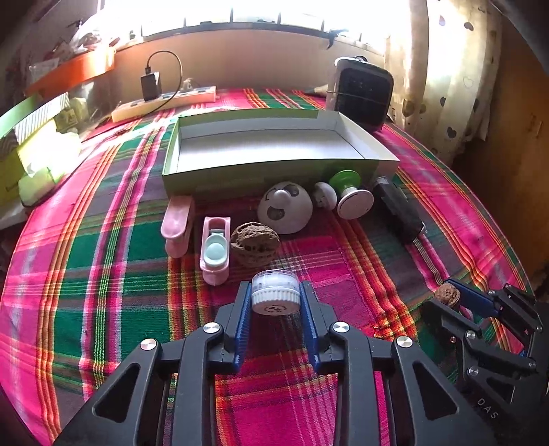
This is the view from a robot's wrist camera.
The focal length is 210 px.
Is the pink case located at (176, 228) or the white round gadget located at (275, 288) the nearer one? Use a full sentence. Comparing the pink case located at (176, 228) with the white round gadget located at (275, 288), the nearer to the camera is the white round gadget.
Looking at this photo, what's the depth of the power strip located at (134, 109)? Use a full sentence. The power strip located at (134, 109) lies at roughly 33.4 cm from the camera.
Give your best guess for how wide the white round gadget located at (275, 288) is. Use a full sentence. The white round gadget located at (275, 288) is approximately 2.5 cm in width.
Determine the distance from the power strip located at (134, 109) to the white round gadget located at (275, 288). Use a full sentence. The power strip located at (134, 109) and the white round gadget located at (275, 288) are 49.3 cm apart.
